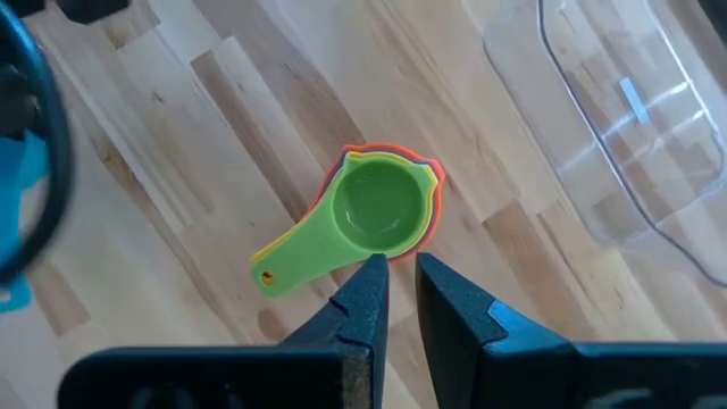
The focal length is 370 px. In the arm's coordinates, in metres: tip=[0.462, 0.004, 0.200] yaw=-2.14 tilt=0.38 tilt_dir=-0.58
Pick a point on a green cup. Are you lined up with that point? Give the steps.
Green cup: at (381, 210)
Spot straight below the gripper: (384, 236)
Gap right in the picture ≈ -0.002 m
Gap up in the picture ≈ 0.019 m
Picture right, in the arm's axes = (cos(yaw), sin(yaw)) = (cos(-2.14), sin(-2.14)) = (-0.539, -0.842)
Picture up, in the arm's axes = (-sin(yaw), cos(yaw)) = (0.842, -0.539)
Move = gap right × picture right + gap up × picture up = -0.002 × (-0.539, -0.842) + 0.019 × (0.842, -0.539) = (0.017, -0.009) m
Target = tip + move = (0.462, 0.004) + (0.017, -0.009) = (0.479, -0.005) m
Distance to move = √(0.017² + (-0.009)²) = 0.019 m
Lined up (within 0.02 m)? 0.019 < 0.02, so yes
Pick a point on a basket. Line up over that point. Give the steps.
Basket: at (636, 125)
Spot straight below the gripper: (384, 236)
Gap right in the picture ≈ 0.228 m
Gap up in the picture ≈ 0.096 m
Picture right, in the arm's axes = (cos(yaw), sin(yaw)) = (cos(-2.14), sin(-2.14)) = (-0.539, -0.842)
Picture up, in the arm's axes = (-sin(yaw), cos(yaw)) = (0.842, -0.539)
Move = gap right × picture right + gap up × picture up = 0.228 × (-0.539, -0.842) + 0.096 × (0.842, -0.539) = (-0.042, -0.244) m
Target = tip + move = (0.462, 0.004) + (-0.042, -0.244) = (0.420, -0.240) m
Distance to move = √((-0.042)² + (-0.244)²) = 0.248 m
Lined up before moving (within 0.02 m)? 0.248 ≥ 0.02, so no
